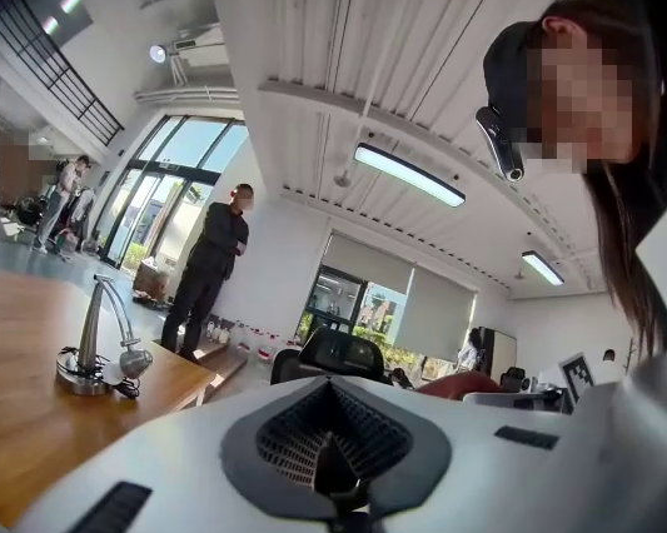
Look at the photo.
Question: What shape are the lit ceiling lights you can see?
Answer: They are long, narrow rectangles.

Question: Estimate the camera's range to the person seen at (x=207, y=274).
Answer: 1.45 m

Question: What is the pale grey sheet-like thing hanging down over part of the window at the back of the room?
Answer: It is a roller blind.

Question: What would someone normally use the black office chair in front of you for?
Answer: It is normally used for sitting on, such as when working at a desk.

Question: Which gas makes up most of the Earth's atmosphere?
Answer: Nitrogen

